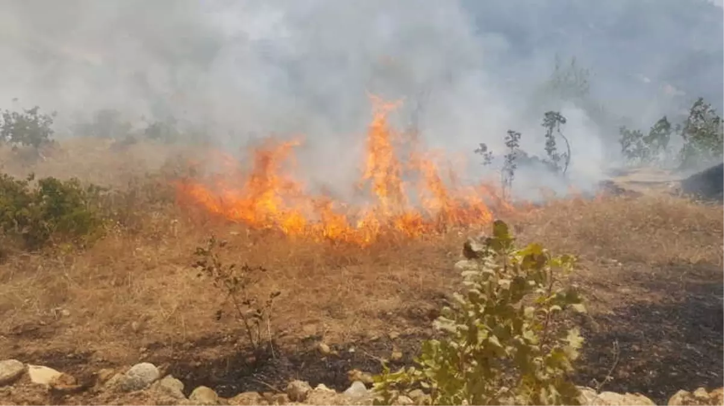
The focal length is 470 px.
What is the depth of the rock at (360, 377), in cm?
441.8
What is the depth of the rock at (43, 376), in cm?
417.6
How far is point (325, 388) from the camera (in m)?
4.13
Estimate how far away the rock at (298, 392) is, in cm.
400.8
